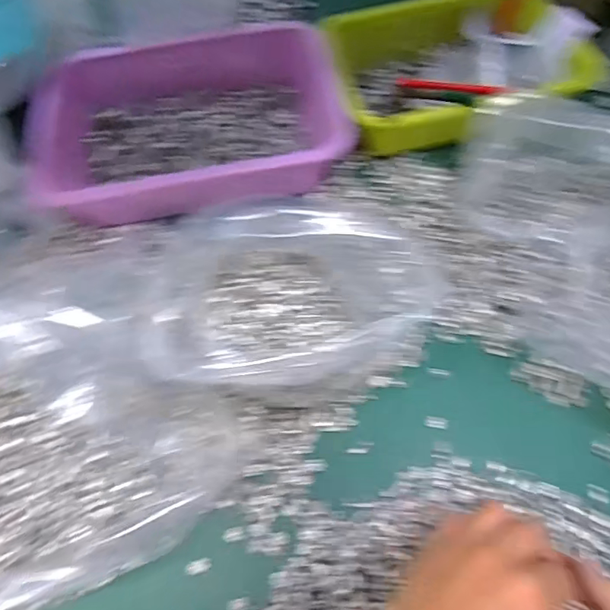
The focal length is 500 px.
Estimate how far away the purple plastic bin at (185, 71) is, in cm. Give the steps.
Opposite edges: (27, 147), (346, 102)
Actual span: about 34.5 cm
Apparent span = sqrt((346 - 27)^2 + (147 - 102)^2) = 322 px
Distance from the camera = focal length * actual span / apparent span = 500 * 34.5 / 322 = 53.6 cm
